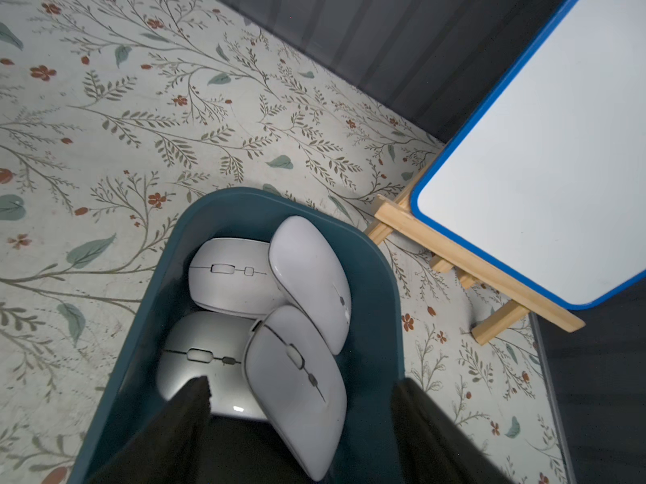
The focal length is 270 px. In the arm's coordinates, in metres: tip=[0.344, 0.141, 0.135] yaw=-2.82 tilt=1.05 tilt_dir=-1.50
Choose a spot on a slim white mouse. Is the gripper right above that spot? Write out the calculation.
Slim white mouse: at (290, 367)
Going straight down, the gripper lands at: (255, 397)
Offset right in the picture ≈ 0.021 m
Offset up in the picture ≈ 0.016 m
Picture right, in the arm's axes = (cos(yaw), sin(yaw)) = (cos(-2.82), sin(-2.82)) = (-0.949, -0.316)
Picture up, in the arm's axes = (-sin(yaw), cos(yaw)) = (0.316, -0.949)
Move = offset right * picture right + offset up * picture up = 0.021 * (-0.949, -0.316) + 0.016 * (0.316, -0.949) = (-0.015, -0.022) m
New position = tip + move = (0.344, 0.141) + (-0.015, -0.022) = (0.329, 0.119) m
Length of the move = sqrt((-0.015)^2 + (-0.022)^2) = 0.027 m
Lined up (within 0.02 m)? 0.027 >= 0.02, so no
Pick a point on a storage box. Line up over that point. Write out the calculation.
Storage box: at (236, 212)
Going straight down, the gripper lands at: (255, 397)
Offset right in the picture ≈ -0.026 m
Offset up in the picture ≈ 0.113 m
Picture right, in the arm's axes = (cos(yaw), sin(yaw)) = (cos(-2.82), sin(-2.82)) = (-0.949, -0.316)
Picture up, in the arm's axes = (-sin(yaw), cos(yaw)) = (0.316, -0.949)
Move = offset right * picture right + offset up * picture up = -0.026 * (-0.949, -0.316) + 0.113 * (0.316, -0.949) = (0.060, -0.099) m
New position = tip + move = (0.344, 0.141) + (0.060, -0.099) = (0.404, 0.042) m
Length of the move = sqrt(0.060^2 + (-0.099)^2) = 0.116 m
Lined up before moving (within 0.02 m)? 0.116 >= 0.02, so no
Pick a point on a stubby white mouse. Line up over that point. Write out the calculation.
Stubby white mouse: at (306, 266)
Going straight down, the gripper lands at: (255, 397)
Offset right in the picture ≈ 0.025 m
Offset up in the picture ≈ 0.075 m
Picture right, in the arm's axes = (cos(yaw), sin(yaw)) = (cos(-2.82), sin(-2.82)) = (-0.949, -0.316)
Picture up, in the arm's axes = (-sin(yaw), cos(yaw)) = (0.316, -0.949)
Move = offset right * picture right + offset up * picture up = 0.025 * (-0.949, -0.316) + 0.075 * (0.316, -0.949) = (0.000, -0.079) m
New position = tip + move = (0.344, 0.141) + (0.000, -0.079) = (0.344, 0.062) m
Length of the move = sqrt(0.000^2 + (-0.079)^2) = 0.079 m
Lined up before moving (within 0.02 m)? 0.079 >= 0.02, so no
